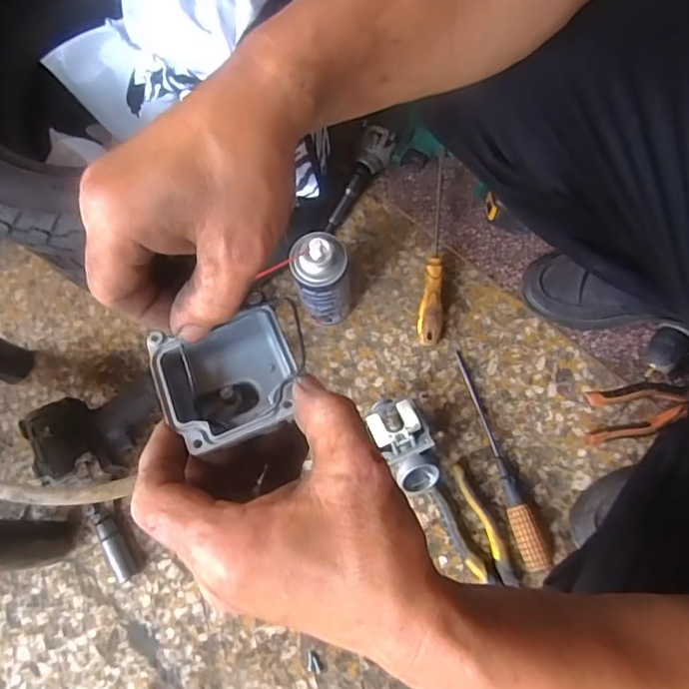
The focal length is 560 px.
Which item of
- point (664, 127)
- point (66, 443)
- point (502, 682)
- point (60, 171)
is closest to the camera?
point (502, 682)

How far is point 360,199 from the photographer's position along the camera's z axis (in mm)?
727

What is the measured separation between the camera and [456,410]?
66.5cm

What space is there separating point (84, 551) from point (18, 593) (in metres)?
0.080

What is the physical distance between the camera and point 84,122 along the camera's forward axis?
2.209 feet

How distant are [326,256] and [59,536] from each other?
42.3cm

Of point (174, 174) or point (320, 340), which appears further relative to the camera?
point (320, 340)

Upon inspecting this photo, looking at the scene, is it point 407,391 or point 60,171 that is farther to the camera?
point 407,391

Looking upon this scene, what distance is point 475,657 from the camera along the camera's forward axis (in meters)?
0.207

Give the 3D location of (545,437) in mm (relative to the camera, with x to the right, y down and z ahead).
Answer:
(233, 108, 652)

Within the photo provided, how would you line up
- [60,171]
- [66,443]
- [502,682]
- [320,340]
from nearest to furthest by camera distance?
[502,682]
[60,171]
[66,443]
[320,340]

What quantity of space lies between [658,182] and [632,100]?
0.059 metres

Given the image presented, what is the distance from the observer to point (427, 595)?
211mm

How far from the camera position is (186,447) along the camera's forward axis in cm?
24.7

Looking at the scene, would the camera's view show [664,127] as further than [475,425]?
No

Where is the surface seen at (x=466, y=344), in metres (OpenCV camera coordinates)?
(0.148, 0.001, 0.680)

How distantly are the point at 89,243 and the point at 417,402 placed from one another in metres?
0.497

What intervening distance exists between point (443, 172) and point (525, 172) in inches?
13.06

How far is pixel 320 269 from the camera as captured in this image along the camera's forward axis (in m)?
0.550

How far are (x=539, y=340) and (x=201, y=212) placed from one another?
548mm

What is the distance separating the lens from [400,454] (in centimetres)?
56.9

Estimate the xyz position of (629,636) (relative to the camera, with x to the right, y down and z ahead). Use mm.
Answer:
(118, 121, 232)

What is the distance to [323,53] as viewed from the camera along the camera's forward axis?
0.230 meters
